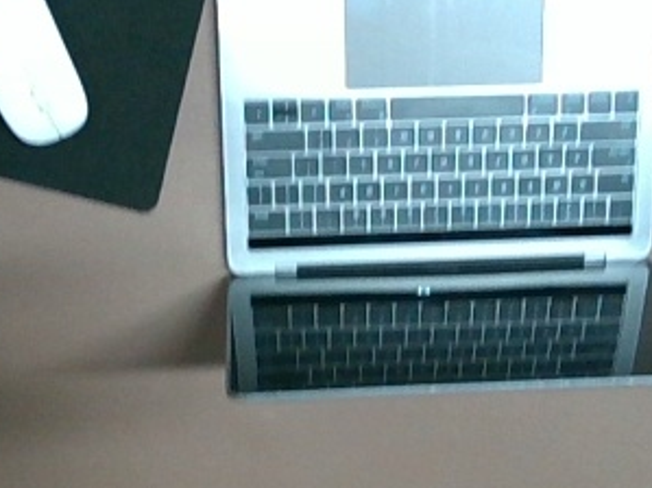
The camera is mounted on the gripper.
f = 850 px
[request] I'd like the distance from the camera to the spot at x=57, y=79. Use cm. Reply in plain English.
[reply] The camera sees the spot at x=57, y=79 at a depth of 54.1 cm.
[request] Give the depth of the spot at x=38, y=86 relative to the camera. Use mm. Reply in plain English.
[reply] Relative to the camera, the spot at x=38, y=86 sits at a depth of 538 mm.
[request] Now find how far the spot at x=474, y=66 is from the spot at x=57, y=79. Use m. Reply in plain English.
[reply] Taking depth into account, the spot at x=57, y=79 and the spot at x=474, y=66 are 0.277 m apart.
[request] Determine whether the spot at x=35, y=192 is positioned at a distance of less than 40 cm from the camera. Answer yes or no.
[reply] no
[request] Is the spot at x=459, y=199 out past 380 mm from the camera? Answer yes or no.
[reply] yes
